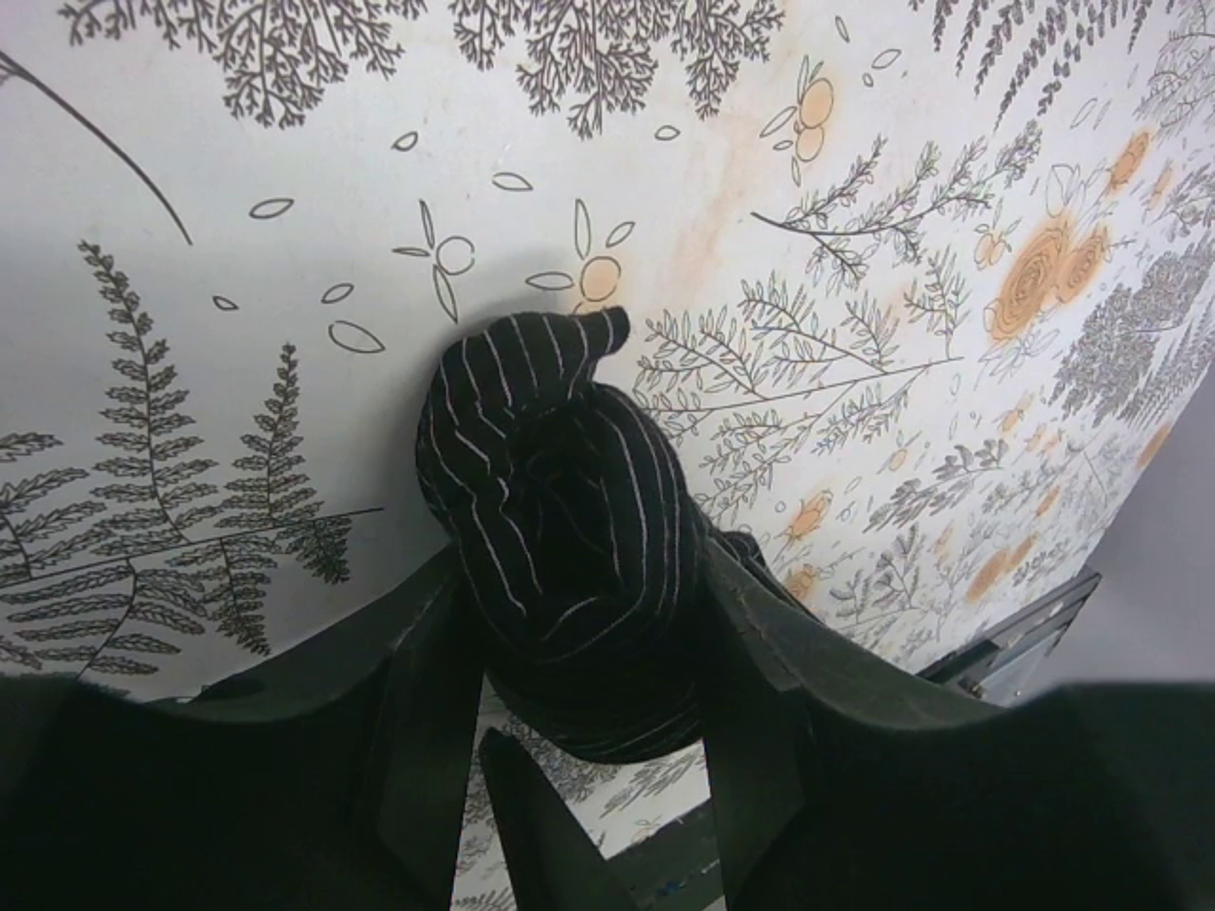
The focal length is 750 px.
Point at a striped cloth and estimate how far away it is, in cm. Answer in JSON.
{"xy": [555, 484], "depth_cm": 13.2}
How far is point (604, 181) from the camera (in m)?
0.13
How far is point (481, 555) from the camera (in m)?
0.12
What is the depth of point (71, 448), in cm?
10.0
